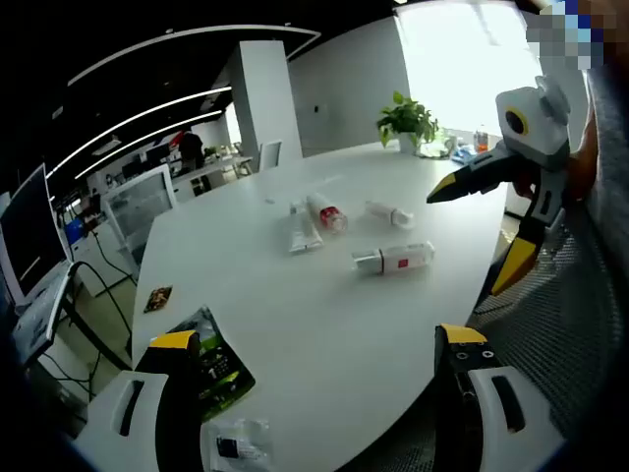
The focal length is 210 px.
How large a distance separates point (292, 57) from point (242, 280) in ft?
13.765

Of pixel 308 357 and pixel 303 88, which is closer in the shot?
pixel 308 357

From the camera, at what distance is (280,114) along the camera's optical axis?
2.563 meters

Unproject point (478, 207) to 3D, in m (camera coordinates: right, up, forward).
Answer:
(0.394, 0.068, 0.401)

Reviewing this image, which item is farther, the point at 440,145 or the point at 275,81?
the point at 275,81

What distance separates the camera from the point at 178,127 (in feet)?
13.894

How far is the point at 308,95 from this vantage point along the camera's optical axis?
118.71 inches

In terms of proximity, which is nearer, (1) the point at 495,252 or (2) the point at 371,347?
(2) the point at 371,347

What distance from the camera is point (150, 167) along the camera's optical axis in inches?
135.16

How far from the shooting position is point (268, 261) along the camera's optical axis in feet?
1.163

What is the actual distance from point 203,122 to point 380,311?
642.5cm

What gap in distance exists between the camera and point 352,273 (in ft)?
0.968

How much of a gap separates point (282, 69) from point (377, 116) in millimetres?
1566

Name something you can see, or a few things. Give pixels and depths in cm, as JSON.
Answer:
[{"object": "tube", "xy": [302, 232], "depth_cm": 39.0}]

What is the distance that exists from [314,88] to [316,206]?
3397mm

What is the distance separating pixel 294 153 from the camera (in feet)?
9.565

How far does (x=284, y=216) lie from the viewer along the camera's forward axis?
0.513 metres

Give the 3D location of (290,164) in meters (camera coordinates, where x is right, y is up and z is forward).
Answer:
(-0.169, 0.425, 1.192)
